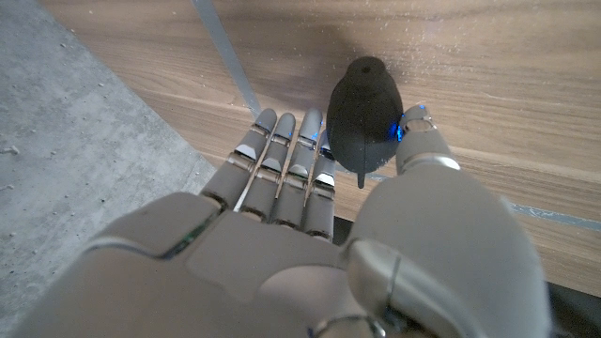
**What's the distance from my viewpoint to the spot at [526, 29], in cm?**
10.8 cm.

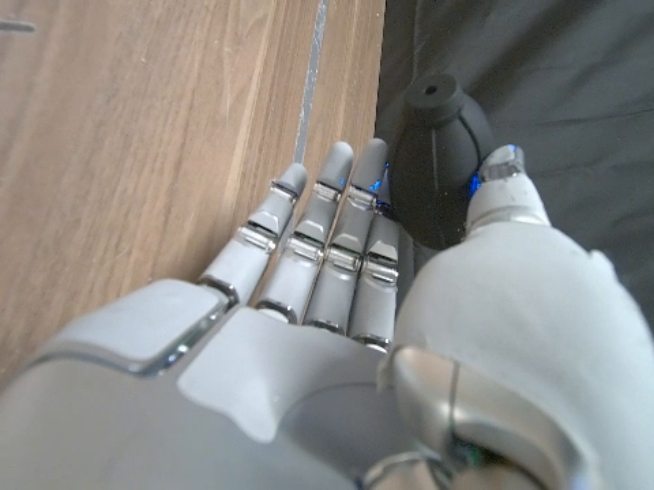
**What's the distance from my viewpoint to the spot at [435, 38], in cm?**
61.3 cm.

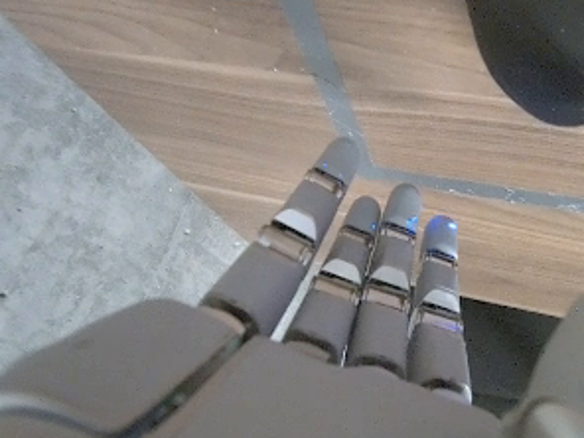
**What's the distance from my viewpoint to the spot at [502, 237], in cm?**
34.9 cm.

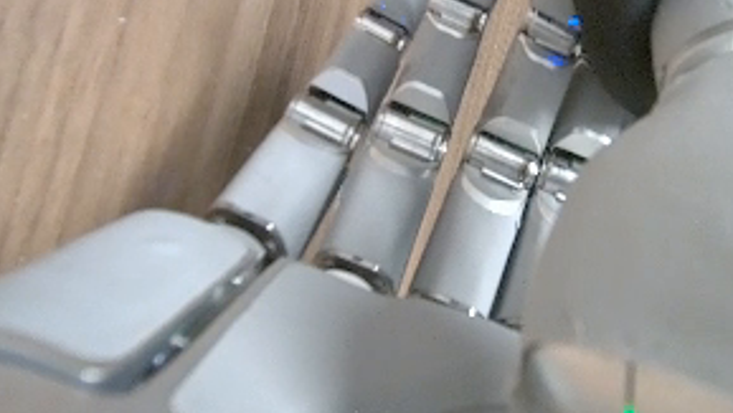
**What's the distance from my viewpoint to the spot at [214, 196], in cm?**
18.7 cm.

